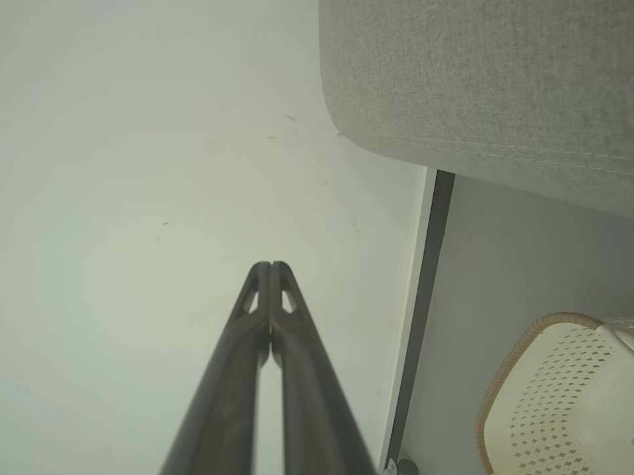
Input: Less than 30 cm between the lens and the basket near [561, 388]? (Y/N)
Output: N.
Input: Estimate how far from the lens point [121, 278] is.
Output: 62.5 cm.
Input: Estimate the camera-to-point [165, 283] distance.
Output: 65.0 cm.
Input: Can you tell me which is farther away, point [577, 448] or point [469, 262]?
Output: Point [469, 262].
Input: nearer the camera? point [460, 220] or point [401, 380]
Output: Point [460, 220].
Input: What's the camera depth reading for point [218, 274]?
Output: 66.8 cm.
